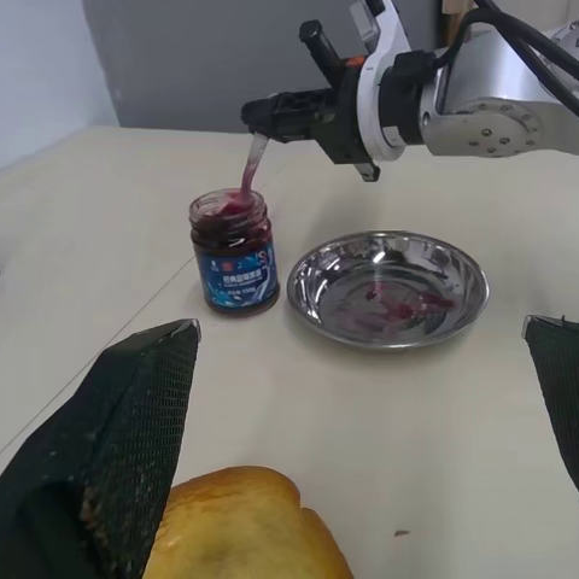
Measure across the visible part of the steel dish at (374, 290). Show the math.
Physical size ≈ 13.7 cm
Opposite edges: (287, 290), (489, 290)
Apparent size = 489 - 287 = 202 px
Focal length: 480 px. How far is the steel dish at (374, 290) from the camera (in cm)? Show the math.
Depth = focal length · physical size / apparent size = 480 · 13.7 / 202 = 32.6 cm
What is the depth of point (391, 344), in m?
0.29
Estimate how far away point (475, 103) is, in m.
0.24
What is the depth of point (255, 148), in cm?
34.3
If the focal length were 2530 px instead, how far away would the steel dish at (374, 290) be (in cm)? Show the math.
Depth = focal length · physical size / apparent size = 2530 · 13.7 / 202 = 171.6 cm
